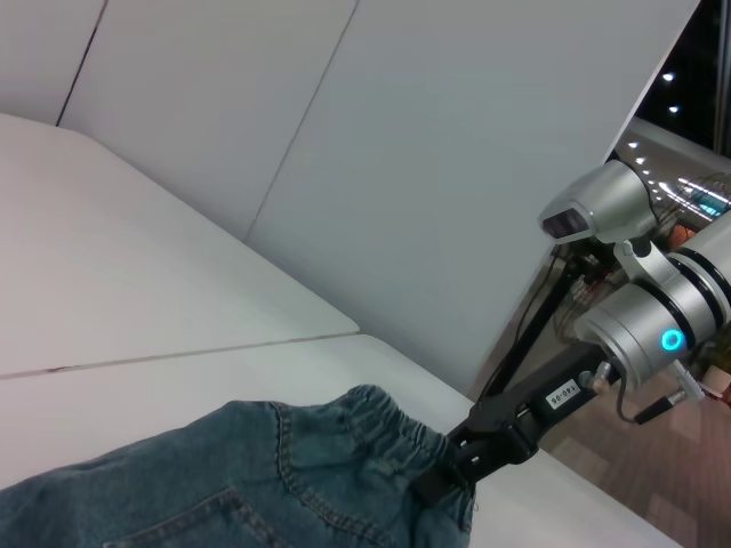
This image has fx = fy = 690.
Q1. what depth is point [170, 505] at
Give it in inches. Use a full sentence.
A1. The image puts point [170, 505] at a depth of 14.8 inches.

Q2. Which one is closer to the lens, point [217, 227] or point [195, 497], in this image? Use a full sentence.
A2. Out of point [217, 227] and point [195, 497], closest to the camera is point [195, 497].

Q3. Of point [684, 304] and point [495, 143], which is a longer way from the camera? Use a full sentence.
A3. Between point [684, 304] and point [495, 143], the greater distance from the camera belongs to point [495, 143].

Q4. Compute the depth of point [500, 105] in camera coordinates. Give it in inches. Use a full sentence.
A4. Relative to the camera, point [500, 105] sits at a depth of 33.5 inches.

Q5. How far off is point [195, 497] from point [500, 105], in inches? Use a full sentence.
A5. The direct distance between point [500, 105] and point [195, 497] works out to 24.7 inches.

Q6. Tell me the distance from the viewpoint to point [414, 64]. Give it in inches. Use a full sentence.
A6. In camera coordinates, point [414, 64] has a depth of 35.4 inches.

